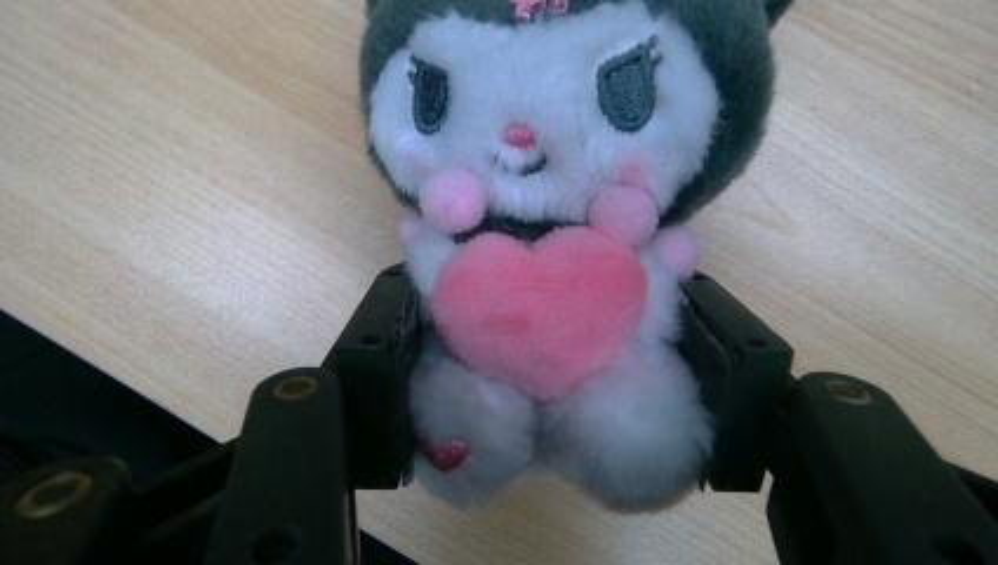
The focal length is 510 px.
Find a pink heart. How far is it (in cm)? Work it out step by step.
Position in the image: (535, 307)
Endpoints: (453, 259), (627, 341)
Size in pixels = sqrt((627 - 453)**2 + (341 - 259)**2) = 192 px
True size ~ 2.7 cm
Distance from the camera = focal length * true size / size in pixels = 510 * 2.7 / 192 = 7.2 cm
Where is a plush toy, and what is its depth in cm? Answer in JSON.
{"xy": [566, 111], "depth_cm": 6.6}
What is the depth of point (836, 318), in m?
0.139
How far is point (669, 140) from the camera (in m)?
0.066
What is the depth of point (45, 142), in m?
0.147
